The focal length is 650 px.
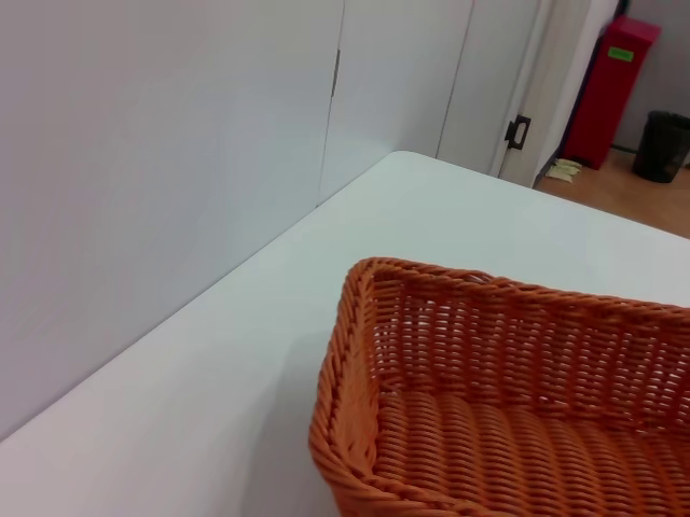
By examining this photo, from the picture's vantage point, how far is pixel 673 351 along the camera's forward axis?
18.28 inches

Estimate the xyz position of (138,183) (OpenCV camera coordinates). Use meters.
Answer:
(-0.129, -0.050, 0.426)

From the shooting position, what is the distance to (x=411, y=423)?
0.441 meters

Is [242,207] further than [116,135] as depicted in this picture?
Yes

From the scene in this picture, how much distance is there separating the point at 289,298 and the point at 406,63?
38.6cm

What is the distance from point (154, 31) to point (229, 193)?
167 mm

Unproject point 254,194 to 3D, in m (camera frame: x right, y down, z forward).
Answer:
(-0.072, -0.059, 0.574)

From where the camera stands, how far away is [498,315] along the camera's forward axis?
0.461 meters

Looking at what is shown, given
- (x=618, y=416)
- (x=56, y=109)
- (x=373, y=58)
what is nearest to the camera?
(x=56, y=109)

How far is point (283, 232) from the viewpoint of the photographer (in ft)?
2.147

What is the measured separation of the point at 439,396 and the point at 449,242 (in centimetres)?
25.4

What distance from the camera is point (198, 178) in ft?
1.597

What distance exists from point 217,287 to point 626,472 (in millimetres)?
339

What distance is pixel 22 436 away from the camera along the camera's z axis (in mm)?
401

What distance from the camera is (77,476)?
38.5cm

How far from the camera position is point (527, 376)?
46.9 cm

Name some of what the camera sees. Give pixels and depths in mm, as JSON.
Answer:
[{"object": "desk", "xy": [217, 367], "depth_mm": 479}, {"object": "orange basket", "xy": [507, 409], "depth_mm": 467}]

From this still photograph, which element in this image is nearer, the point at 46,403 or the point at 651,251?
the point at 46,403
